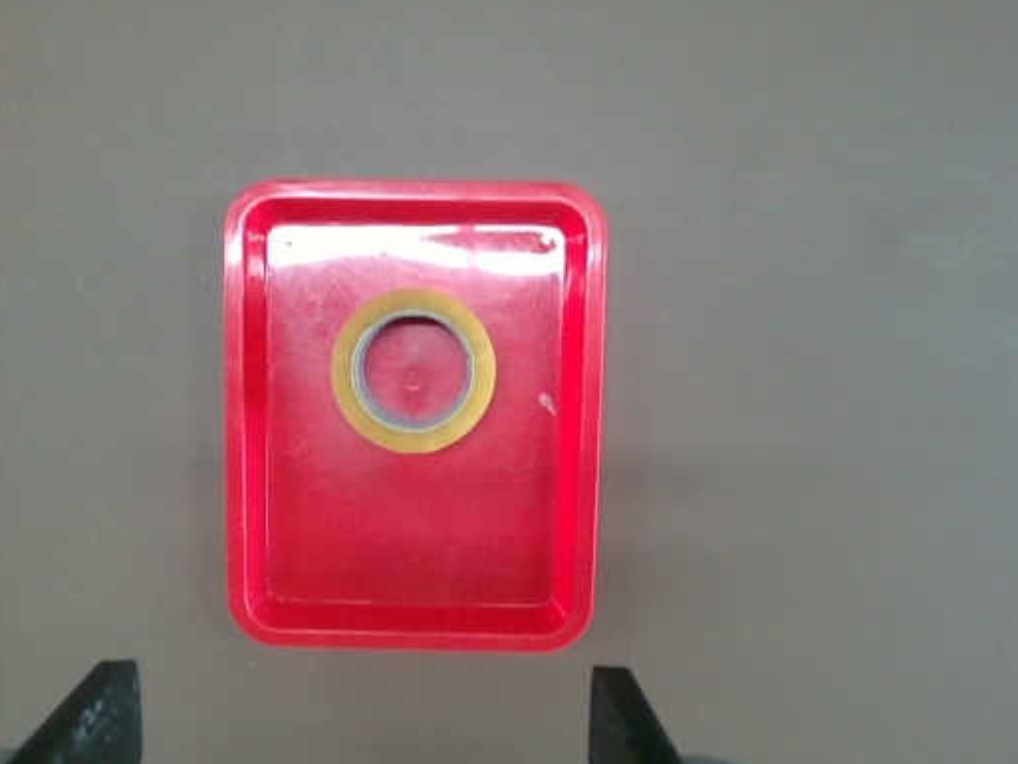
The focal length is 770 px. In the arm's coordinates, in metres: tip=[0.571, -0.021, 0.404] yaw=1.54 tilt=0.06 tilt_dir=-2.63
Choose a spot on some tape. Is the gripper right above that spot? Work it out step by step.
Tape: at (407, 437)
Where the gripper would land: (421, 450)
Gap right in the picture: about -0.008 m
Gap up in the picture: about 0.013 m
Picture right, in the arm's axes = (cos(yaw), sin(yaw)) = (cos(1.54), sin(1.54)) = (0.031, 1.000)
Picture up, in the arm's axes = (-sin(yaw), cos(yaw)) = (-1.000, 0.031)
Move = gap right * picture right + gap up * picture up = -0.008 * (0.031, 1.000) + 0.013 * (-1.000, 0.031) = (-0.013, -0.008) m
Goal = tip + move = (0.571, -0.021) + (-0.013, -0.008) = (0.558, -0.029) m
Distance to move = sqrt((-0.013)^2 + (-0.008)^2) = 0.015 m
Lined up (within 0.02 m)? 0.015 < 0.02, so yes
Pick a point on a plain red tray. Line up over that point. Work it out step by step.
Plain red tray: at (364, 542)
Where the gripper would land: (421, 450)
Gap right in the picture: about -0.045 m
Gap up in the picture: about -0.070 m
Picture right, in the arm's axes = (cos(yaw), sin(yaw)) = (cos(1.54), sin(1.54)) = (0.031, 1.000)
Picture up, in the arm's axes = (-sin(yaw), cos(yaw)) = (-1.000, 0.031)
Move = gap right * picture right + gap up * picture up = -0.045 * (0.031, 1.000) + (-0.070) * (-1.000, 0.031) = (0.069, -0.047) m
Goal = tip + move = (0.571, -0.021) + (0.069, -0.047) = (0.640, -0.068) m
Distance to move = sqrt(0.069^2 + (-0.047)^2) = 0.083 m
Lined up before moving (within 0.02 m)? 0.083 >= 0.02, so no
